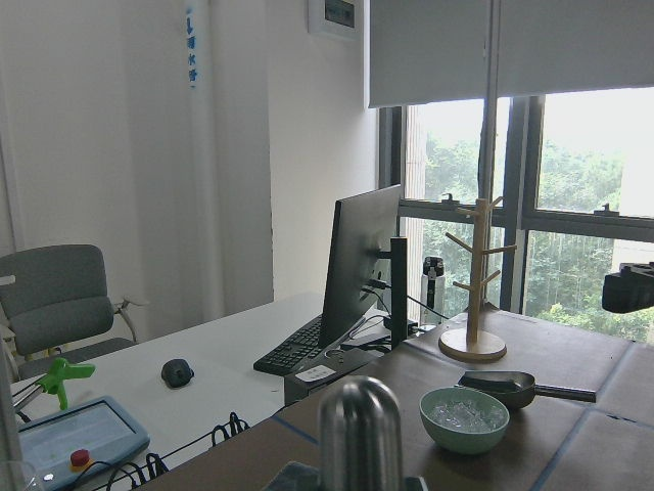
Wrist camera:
Q: how far away is point <264, 446> from the camera in this shot
Answer in mm. No need to be exact.
A: It's 739 mm away.
Q: how far away is point <349, 236> from the camera in this shot
Answer in mm. No need to be exact.
A: It's 1030 mm away.
Q: how far away is point <126, 474> from the camera in this shot
Answer in mm. No need to be exact.
A: It's 785 mm away.
Q: how far away is point <433, 283> from the camera in this shot
Answer in mm. No need to be exact.
A: It's 1401 mm away.
Q: how far away is point <406, 409> from the camera in this shot
Answer in mm. No need to be exact.
A: It's 841 mm away.
